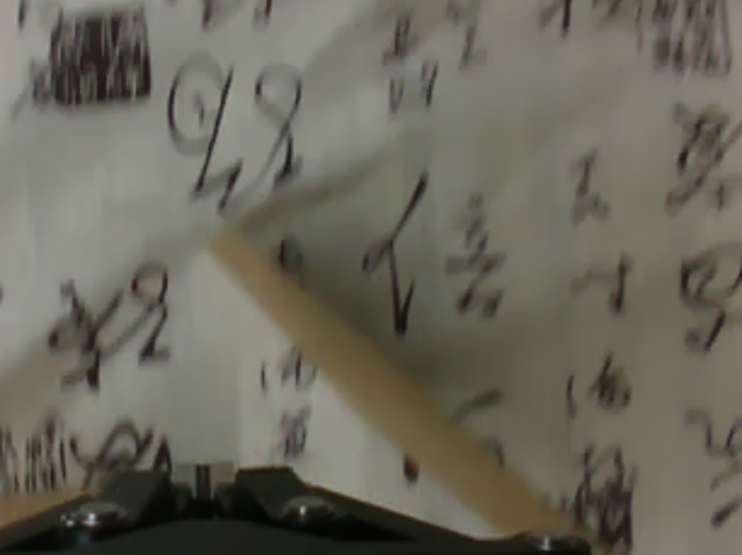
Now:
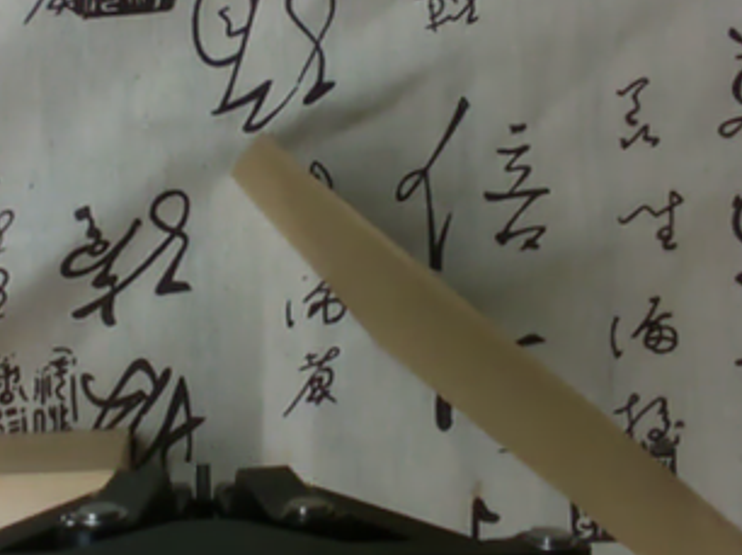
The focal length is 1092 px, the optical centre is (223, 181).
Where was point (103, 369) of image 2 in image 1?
[89, 434]
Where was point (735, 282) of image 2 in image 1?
[684, 341]
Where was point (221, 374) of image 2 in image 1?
[201, 436]
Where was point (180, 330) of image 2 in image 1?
[161, 397]
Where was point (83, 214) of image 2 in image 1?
[68, 290]
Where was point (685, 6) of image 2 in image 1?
[631, 86]
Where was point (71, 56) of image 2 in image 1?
[55, 143]
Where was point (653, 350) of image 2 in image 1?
[607, 407]
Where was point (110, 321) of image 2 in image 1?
[95, 389]
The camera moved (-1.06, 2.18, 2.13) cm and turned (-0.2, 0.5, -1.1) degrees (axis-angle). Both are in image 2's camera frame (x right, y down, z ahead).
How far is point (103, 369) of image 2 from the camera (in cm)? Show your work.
In image 1: (89, 434)
Lens distortion: small
Corrected for the turn = (89, 434) rotated by (0.2, -0.5, 1.1) degrees = (75, 428)
Disparity in y = 428 - 369 = 59 px
Pixels from centre = 428 - 181 = 247 px
Depth = (focal length · move down - pixels from centre · move ahead) / disparity = (1092 · 2.18 - 247 · 2.13) / 59 = (2380.56 - 526.11) / 59 = 1854.45 / 59 = 31.4 cm
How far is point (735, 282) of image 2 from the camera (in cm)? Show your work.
In image 1: (684, 341)
Lens distortion: small
Corrected for the turn = (684, 341) rotated by (0.2, -0.5, 1.1) degrees = (669, 345)
Disparity in x = 669 - 735 = -66 px
Pixels from centre = 669 - 223 = 446 px
Depth = (focal length · move right - pixels from centre · move ahead) / disparity = (1092 · (-1.06) - 446 · 2.13) / (-66) = (-1157.52 - 949.98) / (-66) = -2107.5 / (-66) = 31.9 cm
